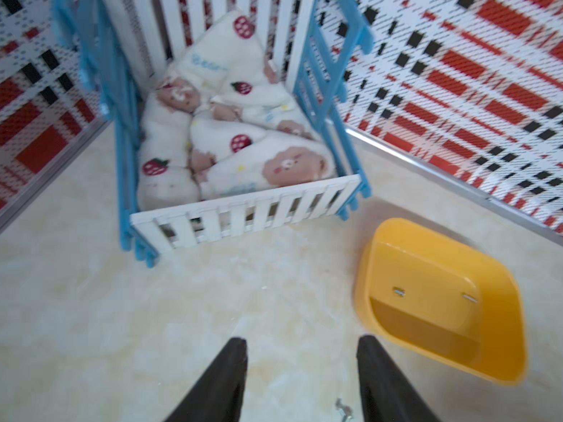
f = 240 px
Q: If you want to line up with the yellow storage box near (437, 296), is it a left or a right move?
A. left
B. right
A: B.
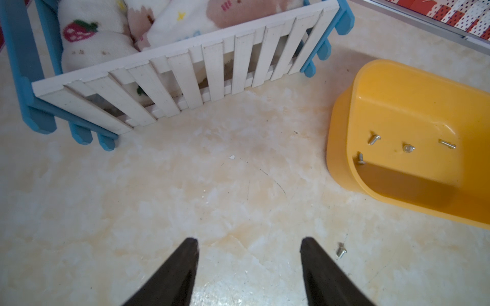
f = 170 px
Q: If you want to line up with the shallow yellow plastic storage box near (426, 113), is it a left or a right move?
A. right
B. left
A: A.
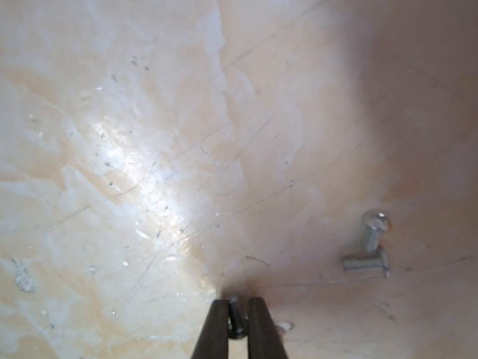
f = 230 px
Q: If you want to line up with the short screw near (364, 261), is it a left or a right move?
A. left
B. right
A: B.
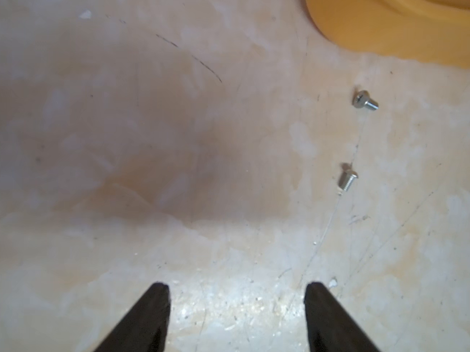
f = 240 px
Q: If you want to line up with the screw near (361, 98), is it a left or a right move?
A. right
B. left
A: A.
